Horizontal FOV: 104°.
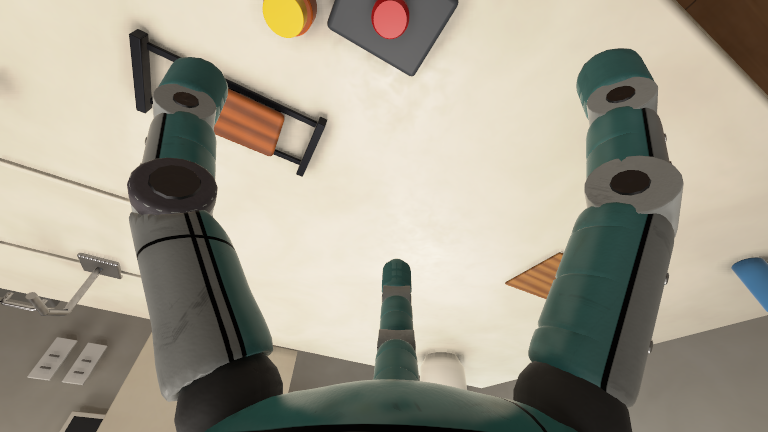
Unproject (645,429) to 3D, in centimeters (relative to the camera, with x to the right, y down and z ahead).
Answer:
(165.4, 135.0, 191.1)

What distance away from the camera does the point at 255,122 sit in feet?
1.878

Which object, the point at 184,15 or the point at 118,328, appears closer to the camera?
the point at 184,15

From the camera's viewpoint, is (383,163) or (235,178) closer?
(383,163)

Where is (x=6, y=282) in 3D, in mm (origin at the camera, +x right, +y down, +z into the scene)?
(-1544, 272, 1236)

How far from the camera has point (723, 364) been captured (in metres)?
1.716

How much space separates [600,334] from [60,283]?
179.5cm

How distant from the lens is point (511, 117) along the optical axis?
1.890ft

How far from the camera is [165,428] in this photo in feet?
4.223

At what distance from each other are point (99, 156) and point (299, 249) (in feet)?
1.725

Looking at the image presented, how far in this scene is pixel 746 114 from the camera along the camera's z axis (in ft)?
1.799

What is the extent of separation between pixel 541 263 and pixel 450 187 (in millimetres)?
441

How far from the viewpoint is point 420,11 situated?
0.412 m

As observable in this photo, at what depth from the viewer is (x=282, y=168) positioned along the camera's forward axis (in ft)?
2.300

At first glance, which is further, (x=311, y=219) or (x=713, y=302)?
(x=713, y=302)

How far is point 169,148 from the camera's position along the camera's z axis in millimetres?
66

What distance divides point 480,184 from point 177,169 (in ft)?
2.300

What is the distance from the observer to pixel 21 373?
6.121 ft

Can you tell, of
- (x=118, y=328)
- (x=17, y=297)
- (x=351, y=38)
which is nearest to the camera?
(x=351, y=38)

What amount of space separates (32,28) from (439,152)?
2.414 feet

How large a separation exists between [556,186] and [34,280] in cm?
189.7

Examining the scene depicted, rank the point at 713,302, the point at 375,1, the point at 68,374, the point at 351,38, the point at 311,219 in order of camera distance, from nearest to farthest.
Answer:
the point at 375,1 → the point at 351,38 → the point at 311,219 → the point at 713,302 → the point at 68,374

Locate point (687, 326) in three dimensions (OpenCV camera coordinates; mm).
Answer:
(1228, 447, 1223)
